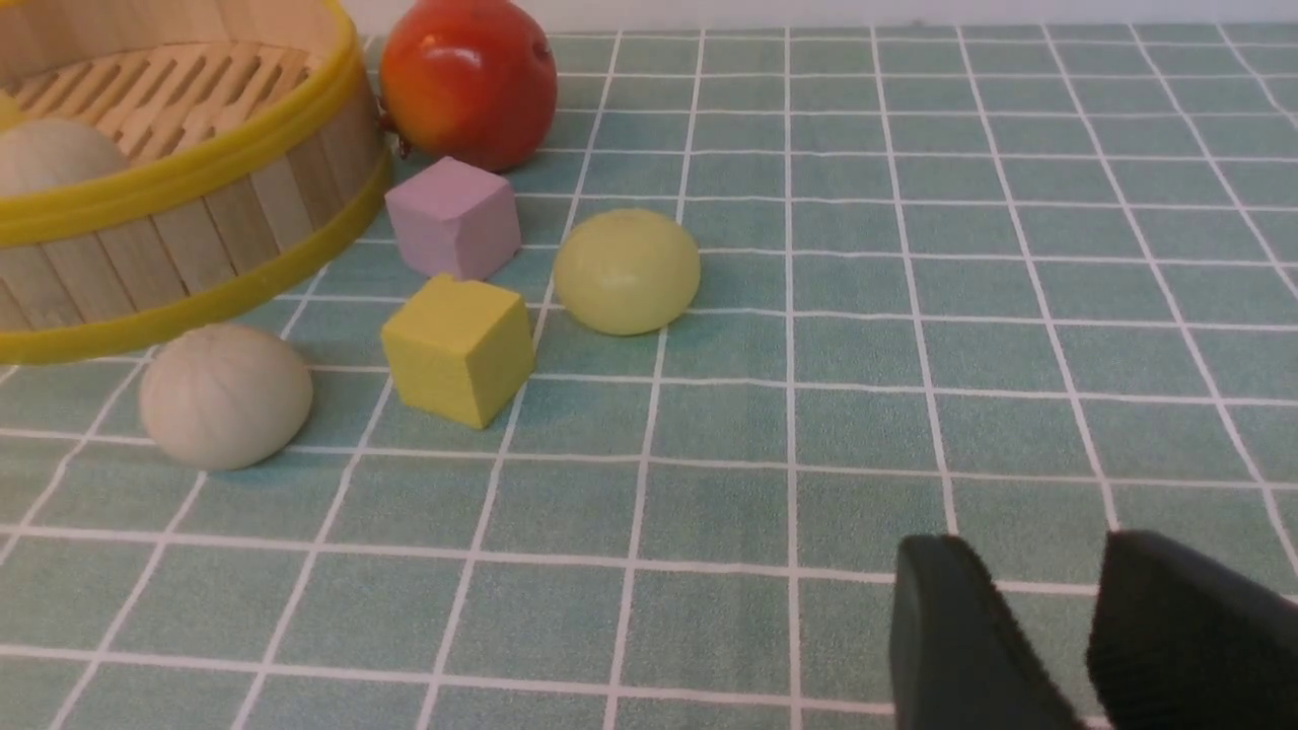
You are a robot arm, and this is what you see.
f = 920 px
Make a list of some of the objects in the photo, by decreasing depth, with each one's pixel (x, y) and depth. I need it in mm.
- yellow round object: [11, 115], 391 mm
- pink cube: [459, 219], 348 mm
- yellow wooden basket: [249, 132], 336 mm
- beige round object: [41, 154], 335 mm
- yellow round object: [622, 272], 325 mm
- yellow cube: [459, 352], 292 mm
- beige round object: [225, 396], 287 mm

